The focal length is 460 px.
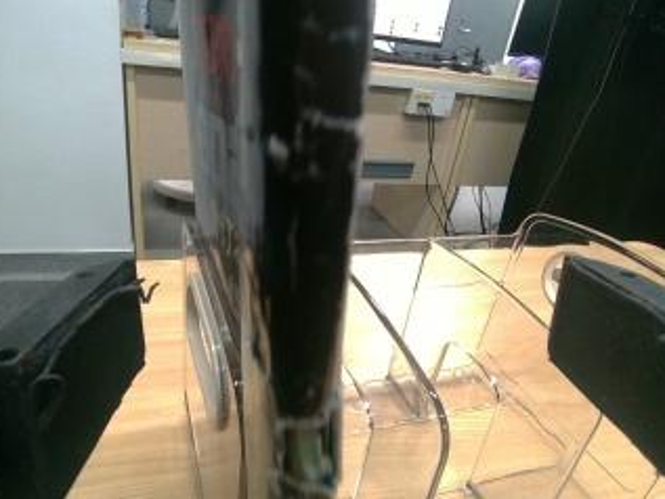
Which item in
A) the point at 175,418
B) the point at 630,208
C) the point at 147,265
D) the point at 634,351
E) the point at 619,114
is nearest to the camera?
the point at 634,351

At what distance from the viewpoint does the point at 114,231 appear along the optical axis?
149.6cm

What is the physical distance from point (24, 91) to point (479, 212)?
177.3cm

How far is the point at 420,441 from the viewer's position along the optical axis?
0.604 feet

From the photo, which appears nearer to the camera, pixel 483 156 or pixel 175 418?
pixel 175 418

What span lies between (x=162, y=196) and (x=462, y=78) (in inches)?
54.71

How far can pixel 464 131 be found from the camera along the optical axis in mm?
1753

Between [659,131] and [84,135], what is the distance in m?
1.783

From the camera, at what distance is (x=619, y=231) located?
1.666 m

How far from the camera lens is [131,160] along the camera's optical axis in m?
1.398

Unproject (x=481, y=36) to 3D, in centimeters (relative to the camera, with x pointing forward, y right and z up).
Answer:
(223.7, 70.9, 102.4)

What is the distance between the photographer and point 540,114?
5.128 ft

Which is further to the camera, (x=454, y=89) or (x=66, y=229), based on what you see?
(x=454, y=89)

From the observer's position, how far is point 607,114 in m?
1.477

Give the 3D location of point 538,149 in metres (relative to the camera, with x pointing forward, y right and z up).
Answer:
(1.600, 0.693, 0.339)

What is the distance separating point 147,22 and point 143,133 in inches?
15.10

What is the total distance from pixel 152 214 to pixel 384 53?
117.3 centimetres

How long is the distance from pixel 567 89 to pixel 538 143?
186 mm

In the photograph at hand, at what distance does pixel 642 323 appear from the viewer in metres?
0.076

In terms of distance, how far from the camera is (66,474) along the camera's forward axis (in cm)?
6.4

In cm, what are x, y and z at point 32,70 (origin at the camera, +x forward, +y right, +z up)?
(119.9, -83.8, 50.2)

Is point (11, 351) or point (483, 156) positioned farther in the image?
point (483, 156)

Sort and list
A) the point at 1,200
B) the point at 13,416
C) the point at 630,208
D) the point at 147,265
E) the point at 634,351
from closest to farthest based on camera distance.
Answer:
the point at 13,416 → the point at 634,351 → the point at 147,265 → the point at 1,200 → the point at 630,208
